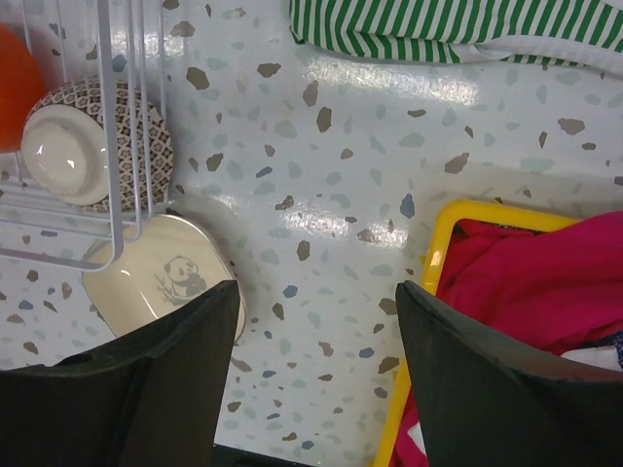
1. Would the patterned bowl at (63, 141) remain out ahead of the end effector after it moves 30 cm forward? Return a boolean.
False
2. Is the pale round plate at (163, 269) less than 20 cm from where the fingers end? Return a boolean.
False
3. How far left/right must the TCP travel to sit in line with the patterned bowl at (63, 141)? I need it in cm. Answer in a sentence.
The arm's lateral step to align the jaws with the patterned bowl at (63, 141) is 17.7 cm to the left.
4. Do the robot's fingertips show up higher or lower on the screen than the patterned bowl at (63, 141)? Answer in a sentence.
In the frame, the robot's fingertips appear lower than the patterned bowl at (63, 141).
